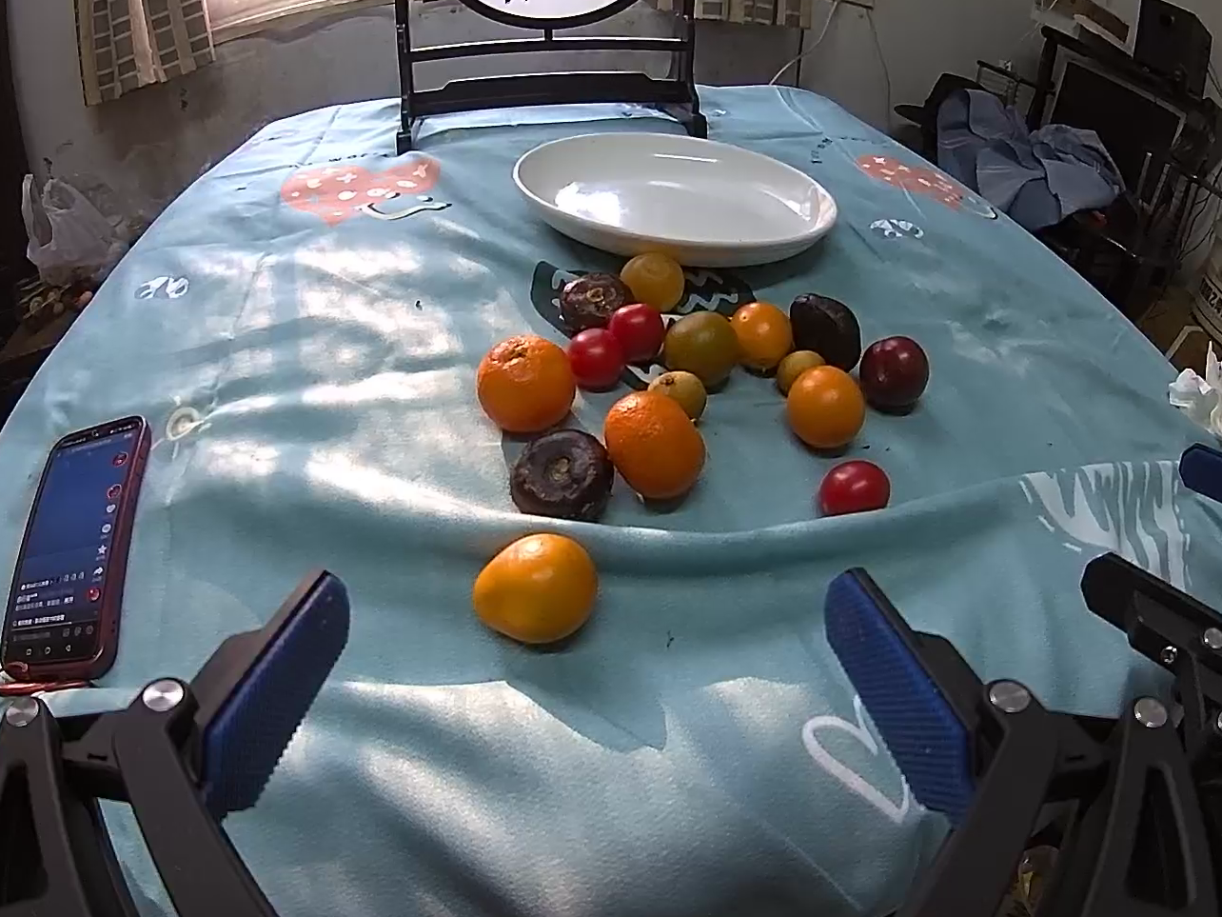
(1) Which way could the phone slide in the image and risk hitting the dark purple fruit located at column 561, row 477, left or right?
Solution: Right
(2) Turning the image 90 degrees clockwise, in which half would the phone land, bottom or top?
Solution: Top
